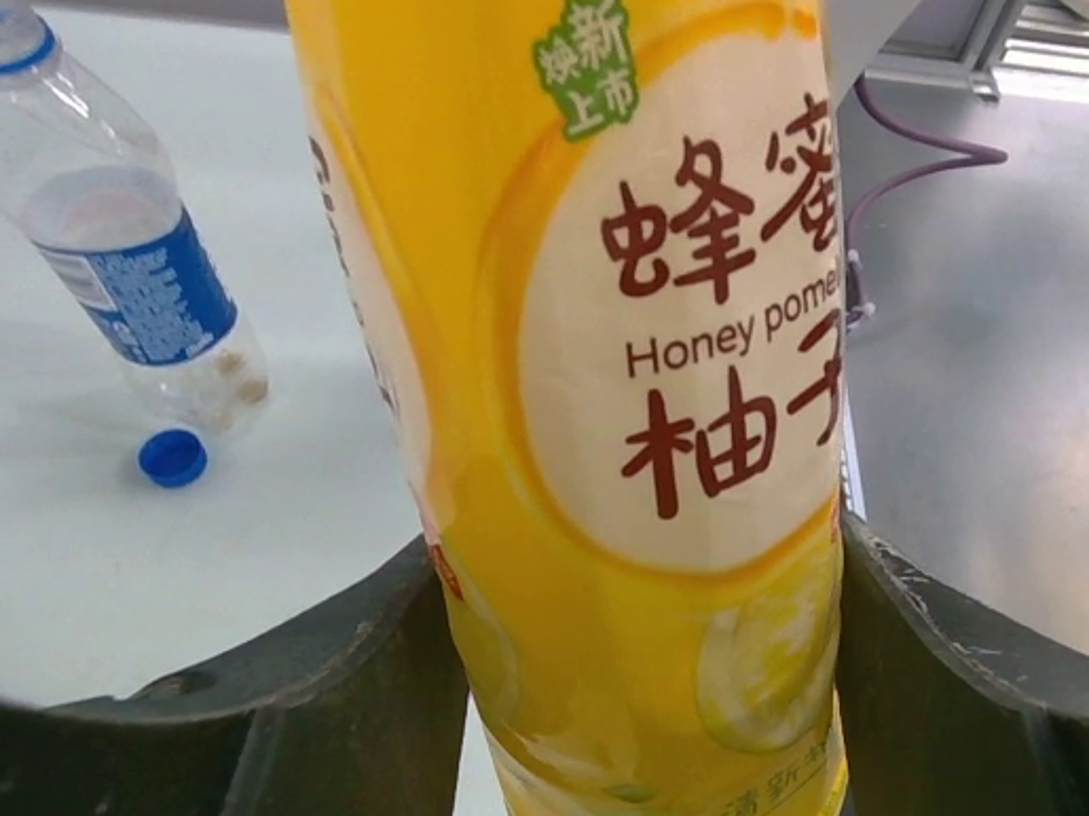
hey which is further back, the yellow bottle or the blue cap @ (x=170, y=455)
the blue cap

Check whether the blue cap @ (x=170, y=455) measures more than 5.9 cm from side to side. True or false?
false

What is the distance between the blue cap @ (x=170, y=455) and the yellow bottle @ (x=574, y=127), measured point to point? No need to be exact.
44 cm

